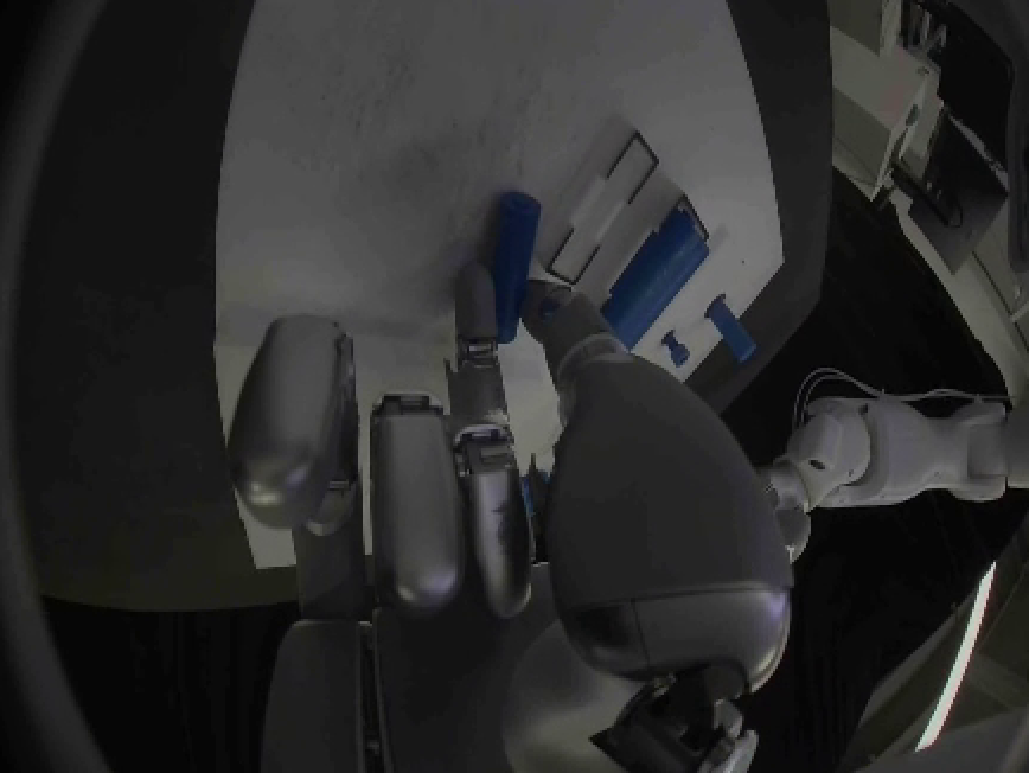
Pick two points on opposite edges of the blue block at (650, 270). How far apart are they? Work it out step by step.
Physical span ≈ 2.4 cm
Opposite edges: (634, 257), (677, 291)
Apparent span = √((677 - 634)² + (291 - 257)²) = 55 px
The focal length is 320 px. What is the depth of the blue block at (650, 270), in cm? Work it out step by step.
Depth = focal length × physical span / apparent span = 320 × 2.4 / 55 = 14.0 cm
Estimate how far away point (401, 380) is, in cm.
14.3
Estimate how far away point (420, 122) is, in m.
0.079
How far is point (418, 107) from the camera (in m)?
0.076
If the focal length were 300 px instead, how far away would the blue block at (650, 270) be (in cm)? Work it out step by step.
Depth = focal length × physical span / apparent span = 300 × 2.4 / 55 = 13.1 cm
